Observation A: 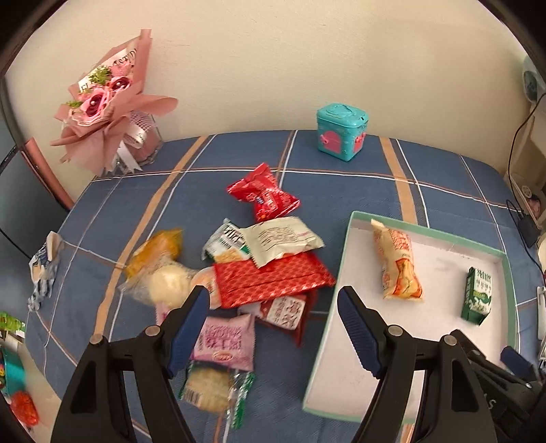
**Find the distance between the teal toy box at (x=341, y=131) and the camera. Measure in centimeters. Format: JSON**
{"value_cm": 30.6}

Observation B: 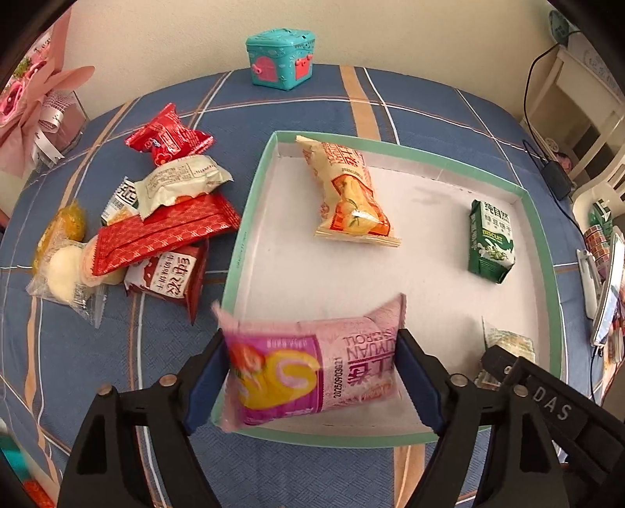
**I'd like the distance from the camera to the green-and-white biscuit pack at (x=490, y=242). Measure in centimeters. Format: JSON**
{"value_cm": 15.7}

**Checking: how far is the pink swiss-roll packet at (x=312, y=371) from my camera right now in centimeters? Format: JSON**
{"value_cm": 8.9}

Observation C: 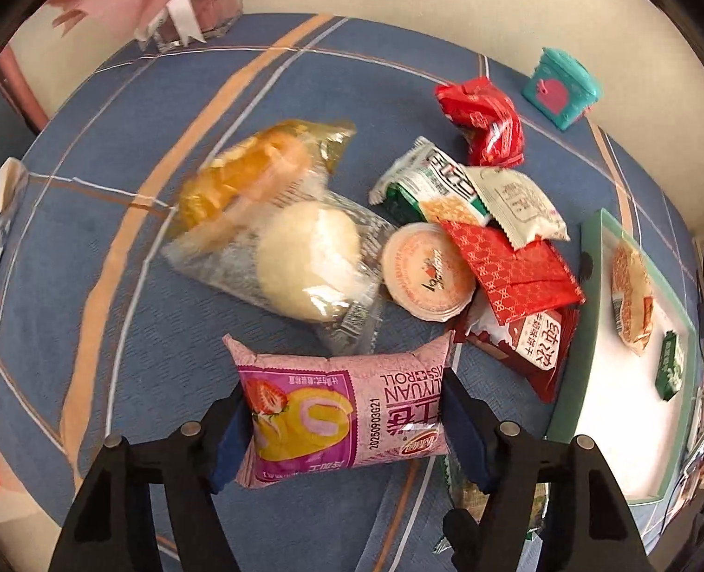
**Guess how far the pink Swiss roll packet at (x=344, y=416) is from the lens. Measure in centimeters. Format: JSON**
{"value_cm": 8.5}

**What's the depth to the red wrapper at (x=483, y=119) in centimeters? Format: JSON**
{"value_cm": 16.1}

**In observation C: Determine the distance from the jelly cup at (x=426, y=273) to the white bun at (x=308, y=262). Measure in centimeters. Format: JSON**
{"value_cm": 5.4}

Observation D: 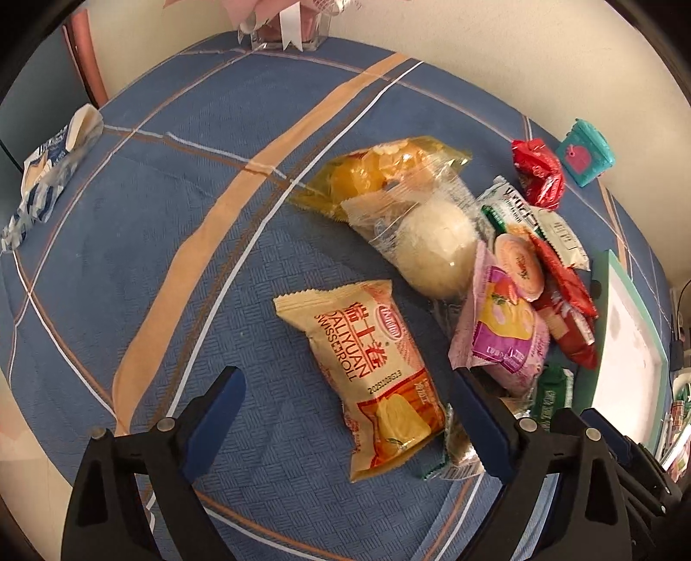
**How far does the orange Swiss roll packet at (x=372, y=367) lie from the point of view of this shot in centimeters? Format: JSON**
{"value_cm": 11.4}

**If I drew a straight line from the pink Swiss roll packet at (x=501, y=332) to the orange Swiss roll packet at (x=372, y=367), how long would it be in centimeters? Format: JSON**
{"value_cm": 6.5}

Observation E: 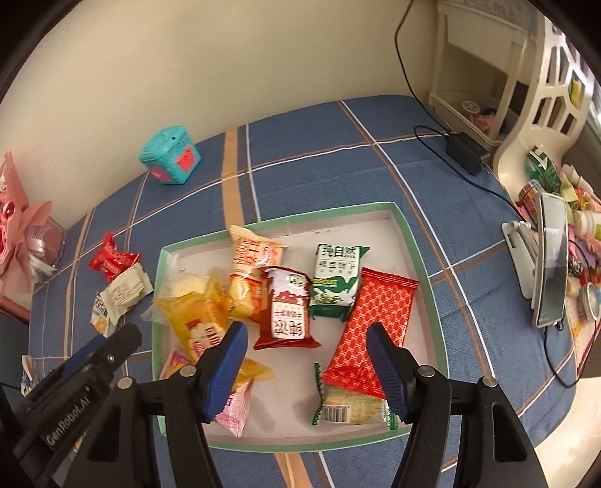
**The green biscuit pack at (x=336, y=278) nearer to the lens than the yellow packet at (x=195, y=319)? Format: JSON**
{"value": false}

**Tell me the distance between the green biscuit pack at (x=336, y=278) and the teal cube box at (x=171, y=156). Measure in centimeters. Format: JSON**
{"value_cm": 31.6}

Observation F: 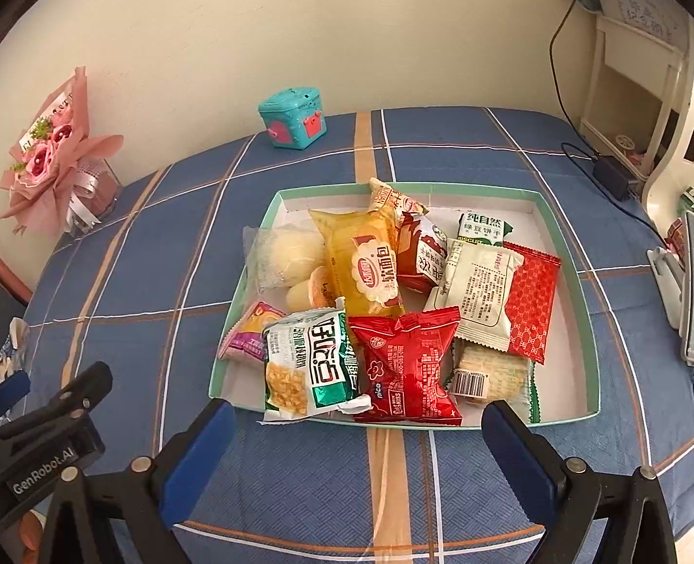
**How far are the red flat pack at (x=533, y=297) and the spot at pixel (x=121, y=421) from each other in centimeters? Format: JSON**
{"value_cm": 40.9}

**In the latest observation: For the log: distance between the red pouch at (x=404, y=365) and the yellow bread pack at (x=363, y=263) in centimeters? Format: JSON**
{"value_cm": 7.2}

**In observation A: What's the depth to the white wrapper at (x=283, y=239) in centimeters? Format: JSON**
{"value_cm": 23.5}

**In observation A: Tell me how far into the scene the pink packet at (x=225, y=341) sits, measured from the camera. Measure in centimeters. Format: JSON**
{"value_cm": 17.5}

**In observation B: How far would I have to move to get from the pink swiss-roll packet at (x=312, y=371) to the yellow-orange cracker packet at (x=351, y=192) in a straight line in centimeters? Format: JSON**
{"value_cm": 11.0}

